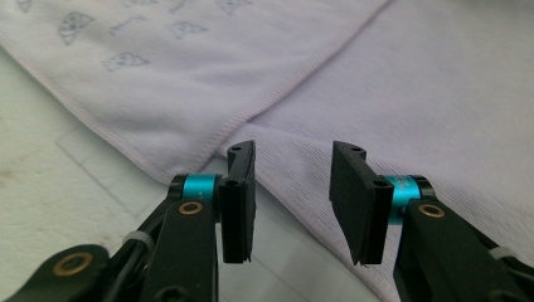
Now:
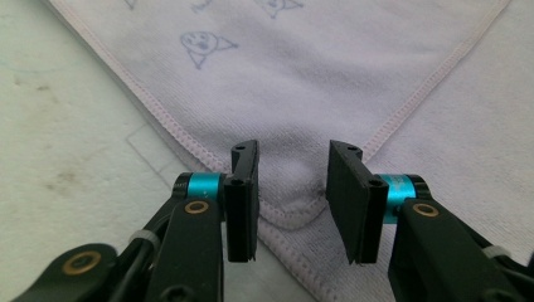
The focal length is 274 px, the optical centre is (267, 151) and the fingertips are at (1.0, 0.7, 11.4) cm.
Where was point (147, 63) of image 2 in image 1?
[78, 83]
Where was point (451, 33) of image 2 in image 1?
[323, 39]
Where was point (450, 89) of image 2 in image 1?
[318, 82]
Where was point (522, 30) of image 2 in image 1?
[385, 36]
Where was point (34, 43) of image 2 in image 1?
out of view
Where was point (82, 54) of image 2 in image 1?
[24, 81]
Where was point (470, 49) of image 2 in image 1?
[337, 50]
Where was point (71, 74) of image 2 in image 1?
[13, 98]
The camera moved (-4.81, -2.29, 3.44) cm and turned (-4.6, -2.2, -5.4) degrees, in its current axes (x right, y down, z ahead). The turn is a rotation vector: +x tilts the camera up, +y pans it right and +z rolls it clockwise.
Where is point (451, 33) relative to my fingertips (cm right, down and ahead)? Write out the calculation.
Same point in image 1: (323, 39)
Lens distortion: small
Corrected for the turn = (323, 39) rotated by (4.6, 2.2, 5.4) degrees = (348, 18)
Disparity in x = 348 - 451 = -103 px
Pixels from centre = 348 - 267 = 81 px
Depth = (focal length * move right - pixels from centre * move ahead) / disparity = (274 * (-4.81) - 81 * 3.44) / (-103) = (-1317.94 - 278.64) / (-103) = -1596.58 / (-103) = 15.5 cm
Right of the camera = (x - centre x) * depth / focal length = (451 - 267) * 15.5 / 274 = 10.4 cm
Down from the camera = (y - centre y) * depth / focal length = (33 - 151) * 15.5 / 274 = -6.7 cm
Offset = (right, down, depth) - fingertips = (10.4, -6.7, 15.5) - (1.0, 0.7, 11.4) = (9.4, -7.4, 4.1) cm
Would closing now pinch that exact spot? no
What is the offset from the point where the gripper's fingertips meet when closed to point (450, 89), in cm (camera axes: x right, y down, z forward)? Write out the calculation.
Same point in image 1: (318, 82)
Lens distortion: small
Corrected for the turn = (318, 82) rotated by (4.6, 2.2, 5.4) degrees = (338, 63)
Disparity in x = 338 - 450 = -112 px
Pixels from centre = 338 - 267 = 71 px
Depth = (focal length * move right - pixels from centre * move ahead) / disparity = (274 * (-4.81) - 71 * 3.44) / (-112) = (-1317.94 - 244.24) / (-112) = -1562.18 / (-112) = 13.9 cm
Right of the camera = (x - centre x) * depth / focal length = (450 - 267) * 13.9 / 274 = 9.3 cm
Down from the camera = (y - centre y) * depth / focal length = (89 - 151) * 13.9 / 274 = -3.1 cm
Offset = (right, down, depth) - fingertips = (9.3, -3.1, 13.9) - (1.0, 0.7, 11.4) = (8.3, -3.8, 2.5) cm
Would closing now pinch that exact spot? no
